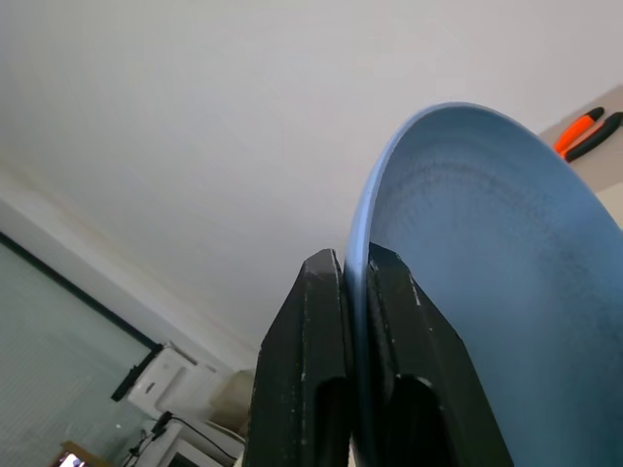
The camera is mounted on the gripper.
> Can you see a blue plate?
Yes
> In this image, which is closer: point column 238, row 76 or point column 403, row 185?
Point column 403, row 185
